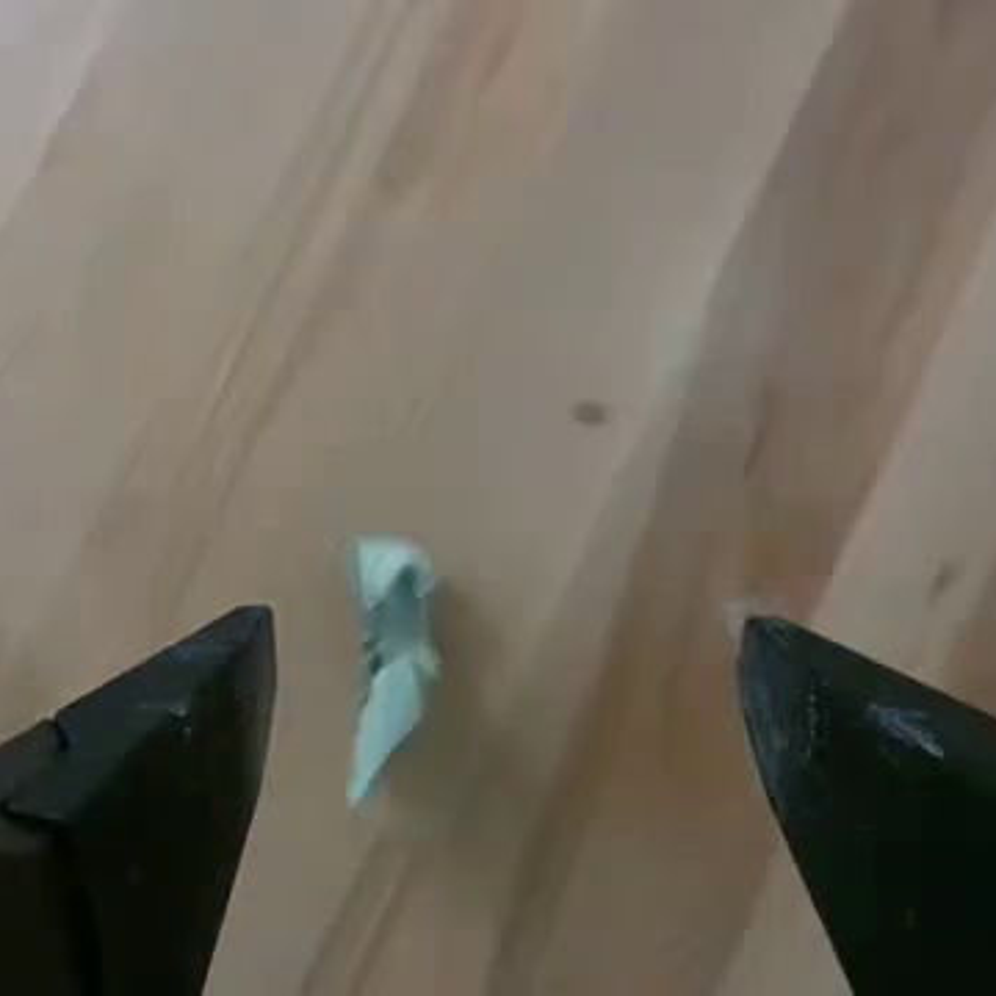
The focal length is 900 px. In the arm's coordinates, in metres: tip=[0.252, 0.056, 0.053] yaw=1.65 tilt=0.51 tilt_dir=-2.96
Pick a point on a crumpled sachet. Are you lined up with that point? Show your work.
Crumpled sachet: pixel (388, 668)
Spot straight below the gripper: (513, 657)
Error right in the picture ≈ -0.023 m
Error up in the picture ≈ -0.001 m
Picture right, in the arm's axes = (cos(yaw), sin(yaw)) = (cos(1.65), sin(1.65)) = (-0.079, 0.997)
Picture up, in the arm's axes = (-sin(yaw), cos(yaw)) = (-0.997, -0.079)
Move = error right × picture right + error up × picture up = -0.023 × (-0.079, 0.997) + (-0.001) × (-0.997, -0.079) = (0.003, -0.023) m
New position = tip + move = (0.252, 0.056) + (0.003, -0.023) = (0.255, 0.033) m
Length of the move = √(0.003² + (-0.023)²) = 0.023 m
Lined up (within 0.02 m)? 0.023 ≥ 0.02, so no
